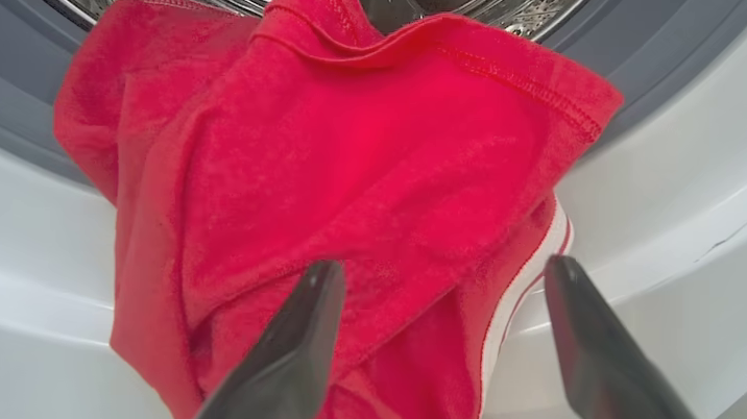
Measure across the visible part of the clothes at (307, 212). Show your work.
Actual span ≈ 17.8 cm
Edge pixels: (55, 100), (501, 299)
Span in pixels = √((501 - 55)² + (299 - 100)²) = 488 px
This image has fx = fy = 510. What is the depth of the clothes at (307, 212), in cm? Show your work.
Distance = focal length × actual span / span in pixels = 510 × 17.8 / 488 = 18.6 cm
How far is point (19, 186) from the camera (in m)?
0.201
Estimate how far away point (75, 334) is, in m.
0.248
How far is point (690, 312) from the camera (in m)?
0.265
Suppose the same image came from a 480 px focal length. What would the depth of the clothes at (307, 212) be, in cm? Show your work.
Distance = focal length × actual span / span in pixels = 480 × 17.8 / 488 = 17.5 cm
